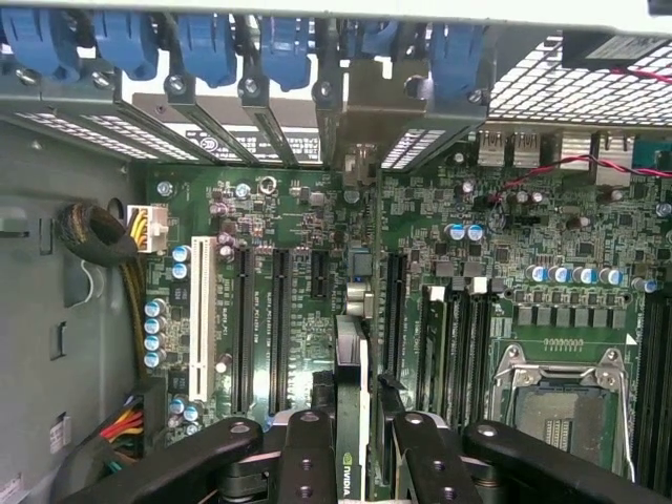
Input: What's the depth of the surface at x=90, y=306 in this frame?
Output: 187 millimeters
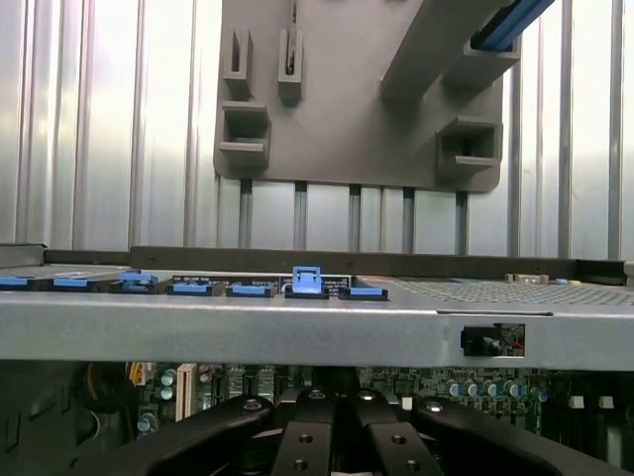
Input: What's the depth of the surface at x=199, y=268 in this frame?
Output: 266 millimeters
